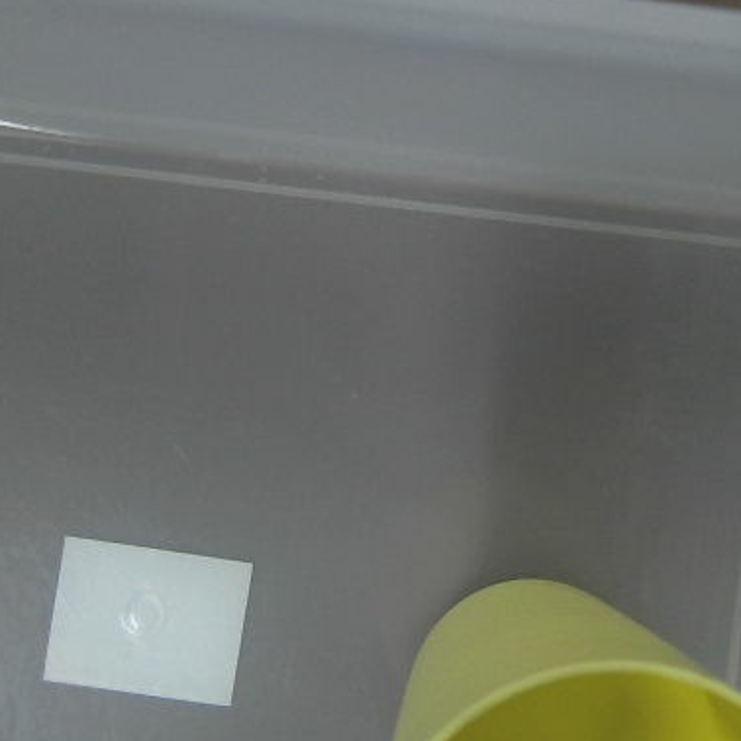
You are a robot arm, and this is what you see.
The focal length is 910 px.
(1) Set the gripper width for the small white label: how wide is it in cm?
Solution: 4.5
